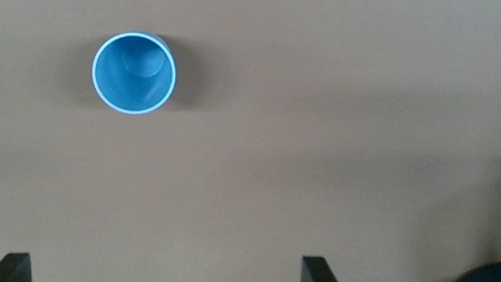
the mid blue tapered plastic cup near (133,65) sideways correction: 6 cm left
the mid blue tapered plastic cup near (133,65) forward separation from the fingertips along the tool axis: 38 cm
